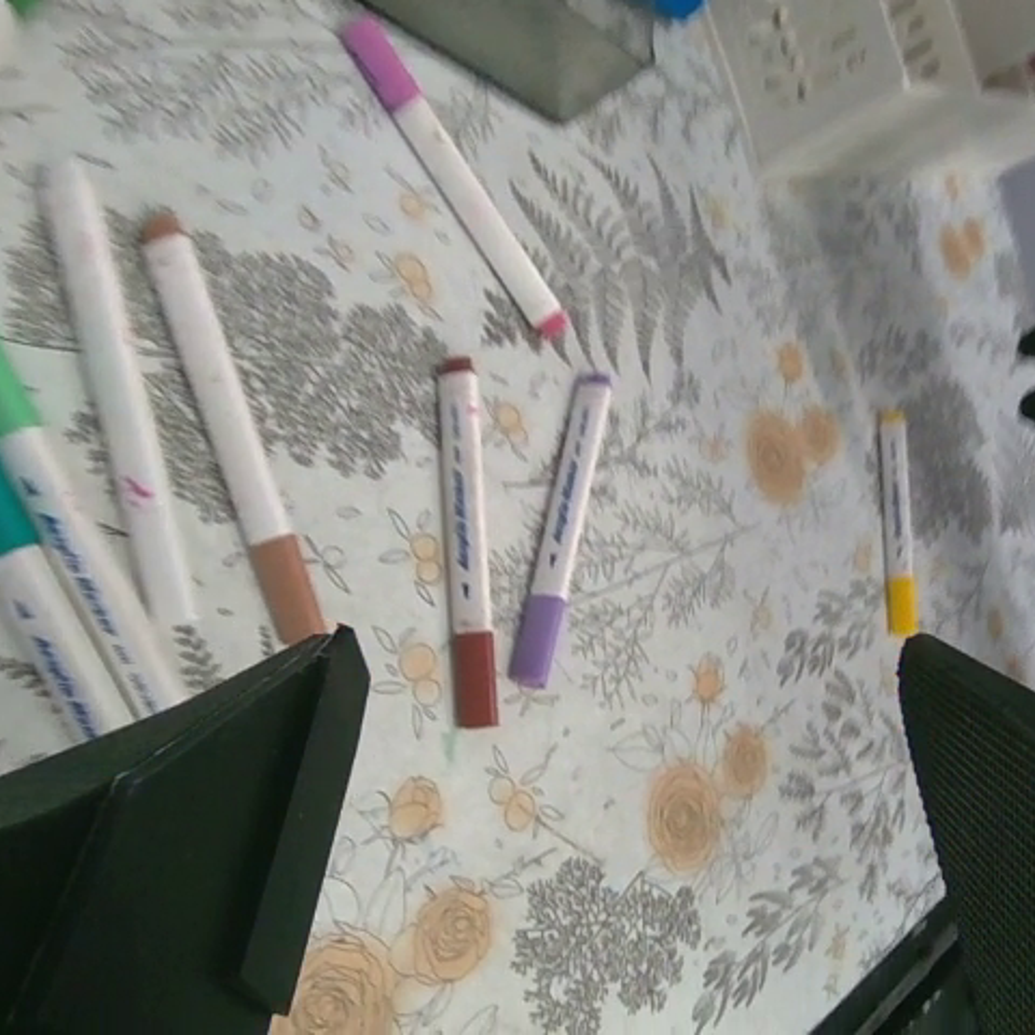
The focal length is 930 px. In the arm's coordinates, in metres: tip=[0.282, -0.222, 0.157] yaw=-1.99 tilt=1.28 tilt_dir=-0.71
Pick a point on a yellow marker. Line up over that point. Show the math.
Yellow marker: at (898, 505)
Spot straight below the gripper: (260, 707)
Gap right in the image ~ 0.322 m
Gap up in the image ~ 0.127 m
Image right, in the arm's axes = (cos(yaw), sin(yaw)) = (cos(-1.99), sin(-1.99)) = (-0.407, -0.913)
Image up, in the arm's axes = (-sin(yaw), cos(yaw)) = (0.913, -0.407)
Move = gap right * image right + gap up * image up = 0.322 * (-0.407, -0.913) + 0.127 * (0.913, -0.407) = (-0.015, -0.346) m
Goal = tip + move = (0.282, -0.222) + (-0.015, -0.346) = (0.267, -0.568) m
Distance to move = sqrt((-0.015)**2 + (-0.346)**2) = 0.346 m
Lined up before moving (within 0.02 m)? 0.346 >= 0.02, so no
